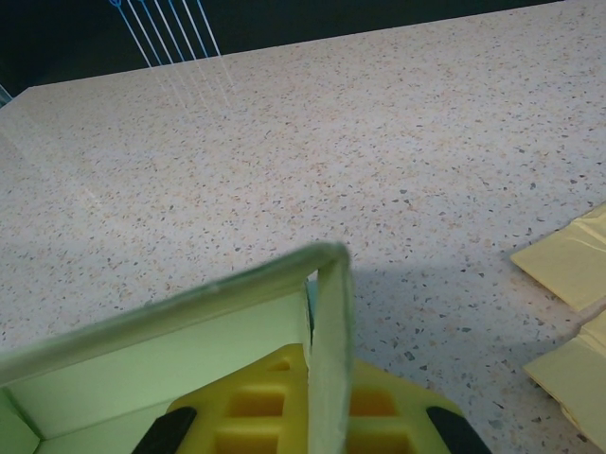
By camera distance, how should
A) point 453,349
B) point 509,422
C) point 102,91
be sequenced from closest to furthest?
point 509,422, point 453,349, point 102,91

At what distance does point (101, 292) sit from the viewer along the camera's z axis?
9.45 inches

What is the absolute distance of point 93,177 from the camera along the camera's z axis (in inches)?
13.53

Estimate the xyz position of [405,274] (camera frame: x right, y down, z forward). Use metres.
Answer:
(0.053, 0.023, 0.192)

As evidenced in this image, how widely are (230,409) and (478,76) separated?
1.040 ft

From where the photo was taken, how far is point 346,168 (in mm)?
260

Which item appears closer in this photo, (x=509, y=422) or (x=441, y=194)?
(x=509, y=422)

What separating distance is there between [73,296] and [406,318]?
213 mm

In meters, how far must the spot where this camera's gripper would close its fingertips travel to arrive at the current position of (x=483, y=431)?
0.091

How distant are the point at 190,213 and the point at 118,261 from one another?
0.194 ft

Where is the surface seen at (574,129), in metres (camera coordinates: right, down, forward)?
(0.170, -0.064, 0.231)

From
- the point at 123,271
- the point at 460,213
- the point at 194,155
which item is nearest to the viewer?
the point at 460,213

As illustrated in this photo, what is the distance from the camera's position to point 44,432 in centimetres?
16.4

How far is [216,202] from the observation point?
0.891 feet

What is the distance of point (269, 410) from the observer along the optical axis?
0.234ft

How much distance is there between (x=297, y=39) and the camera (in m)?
0.429

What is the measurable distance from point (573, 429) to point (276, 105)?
12.21 inches

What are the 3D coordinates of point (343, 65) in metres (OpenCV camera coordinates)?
(0.038, -0.164, 0.365)

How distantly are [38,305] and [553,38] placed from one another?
1.454 ft

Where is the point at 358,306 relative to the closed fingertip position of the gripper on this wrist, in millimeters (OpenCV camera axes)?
(26, 4, 94)

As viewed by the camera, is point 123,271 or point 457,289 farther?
point 123,271

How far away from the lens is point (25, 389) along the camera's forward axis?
14.9 cm

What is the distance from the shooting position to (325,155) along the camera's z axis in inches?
10.88

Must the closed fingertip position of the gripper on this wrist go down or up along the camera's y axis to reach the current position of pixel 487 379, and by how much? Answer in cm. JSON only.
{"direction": "down", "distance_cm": 2.6}

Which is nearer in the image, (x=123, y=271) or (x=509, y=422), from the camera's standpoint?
(x=509, y=422)

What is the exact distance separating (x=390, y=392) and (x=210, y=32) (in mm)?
485

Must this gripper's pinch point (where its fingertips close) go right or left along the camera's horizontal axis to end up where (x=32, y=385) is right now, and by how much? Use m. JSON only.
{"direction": "left", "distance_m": 0.111}
